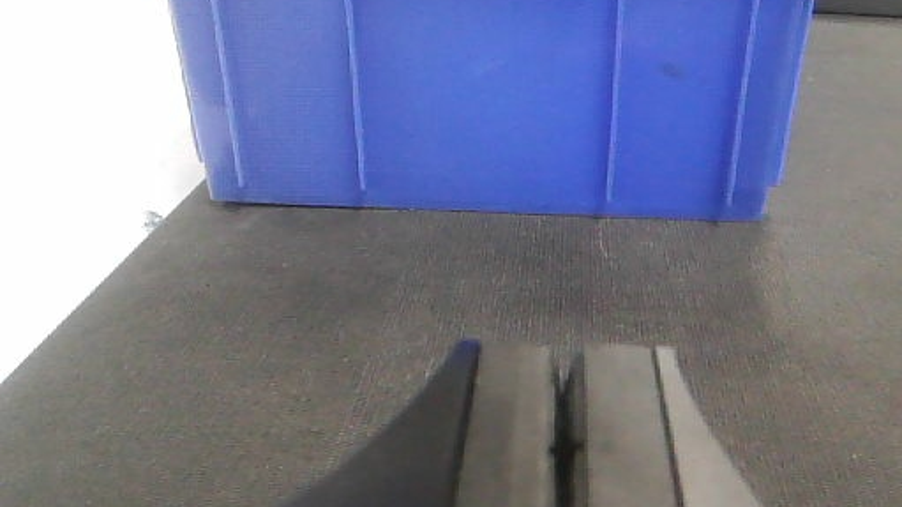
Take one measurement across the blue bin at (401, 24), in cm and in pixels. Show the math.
Physical size ~ 31.9 cm
Edge pixels: (174, 17), (804, 39)
Size in the image = sqrt((804 - 174)**2 + (39 - 17)**2) = 630 px
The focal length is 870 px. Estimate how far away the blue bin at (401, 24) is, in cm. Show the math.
Depth = focal length * physical size / size in the image = 870 * 31.9 / 630 = 44.1 cm
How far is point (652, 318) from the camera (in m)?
0.396
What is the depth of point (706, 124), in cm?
46.4
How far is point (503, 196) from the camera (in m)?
0.485
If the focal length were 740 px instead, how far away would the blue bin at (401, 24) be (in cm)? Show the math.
Depth = focal length * physical size / size in the image = 740 * 31.9 / 630 = 37.5 cm
